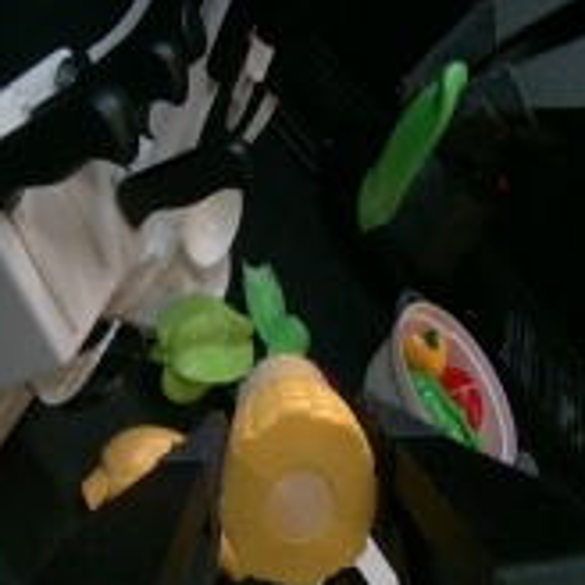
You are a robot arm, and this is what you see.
So how far away from us is the spot at [30, 426] in this picture? [millimetres] Roughly is fine.
Approx. 273 millimetres.
the depth at the spot at [158, 58]? [millimetres] Roughly is fine.
Approx. 170 millimetres.
Is the spot at [48, 329] or is the spot at [486, 440] the farther one from the camera?
The spot at [486, 440].
Tell me the distance between the camera and the spot at [48, 269]. [millimetres] Roughly is fine.
Approx. 185 millimetres.
